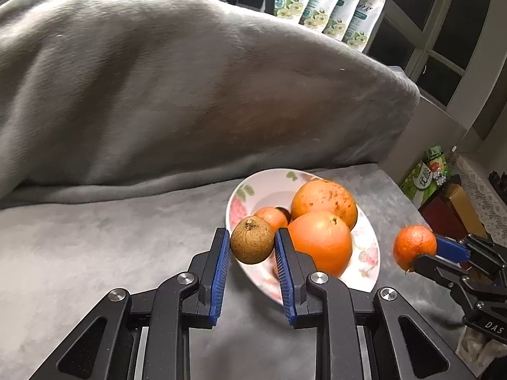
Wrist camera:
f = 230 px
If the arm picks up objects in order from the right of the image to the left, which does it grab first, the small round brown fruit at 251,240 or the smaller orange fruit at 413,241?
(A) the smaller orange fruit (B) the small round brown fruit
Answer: A
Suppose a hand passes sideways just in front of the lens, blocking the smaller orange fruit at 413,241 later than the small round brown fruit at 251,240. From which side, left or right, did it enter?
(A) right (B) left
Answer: B
